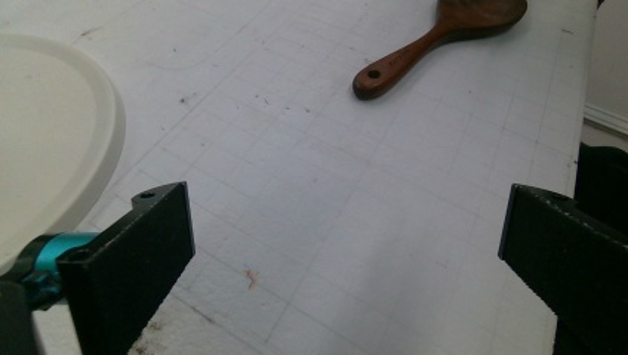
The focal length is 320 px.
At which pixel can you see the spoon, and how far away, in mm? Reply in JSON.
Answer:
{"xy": [436, 37], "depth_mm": 259}

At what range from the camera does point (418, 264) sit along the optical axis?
0.572 feet

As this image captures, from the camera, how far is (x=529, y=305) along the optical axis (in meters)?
0.165

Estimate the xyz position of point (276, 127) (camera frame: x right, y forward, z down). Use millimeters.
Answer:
(-26, 220, -34)

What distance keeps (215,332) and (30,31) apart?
289mm

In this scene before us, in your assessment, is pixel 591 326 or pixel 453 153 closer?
pixel 591 326

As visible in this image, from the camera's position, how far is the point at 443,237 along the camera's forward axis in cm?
18.3

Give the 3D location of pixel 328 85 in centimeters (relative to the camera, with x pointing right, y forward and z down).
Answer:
(1.1, 24.4, -7.0)

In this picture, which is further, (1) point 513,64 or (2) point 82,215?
(1) point 513,64

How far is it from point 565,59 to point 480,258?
8.42 inches

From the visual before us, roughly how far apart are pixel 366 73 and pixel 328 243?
129 mm

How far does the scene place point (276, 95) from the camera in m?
0.236

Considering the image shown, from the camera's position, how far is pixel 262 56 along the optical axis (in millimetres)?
258

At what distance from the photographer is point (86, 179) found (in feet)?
0.598

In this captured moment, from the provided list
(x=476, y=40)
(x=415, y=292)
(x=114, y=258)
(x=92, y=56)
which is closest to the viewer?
(x=114, y=258)

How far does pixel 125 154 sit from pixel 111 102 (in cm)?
4.0

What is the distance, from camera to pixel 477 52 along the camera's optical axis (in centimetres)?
27.4

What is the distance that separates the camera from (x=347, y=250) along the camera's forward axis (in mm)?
177
